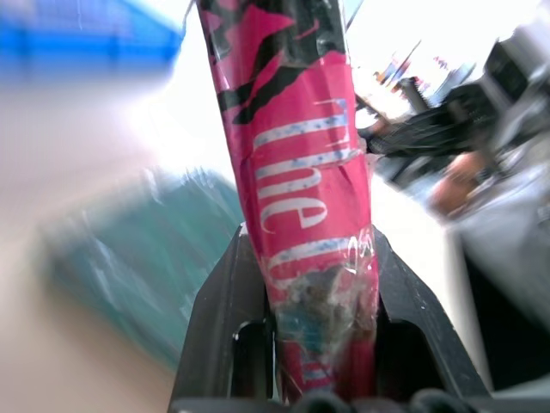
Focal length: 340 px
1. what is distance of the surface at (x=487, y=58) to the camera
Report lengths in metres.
Roughly 0.251 metres.
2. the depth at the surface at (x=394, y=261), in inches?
Roughly 2.9 inches.
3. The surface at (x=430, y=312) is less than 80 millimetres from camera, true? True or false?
True.
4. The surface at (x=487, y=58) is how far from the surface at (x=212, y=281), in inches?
Roughly 11.1 inches.
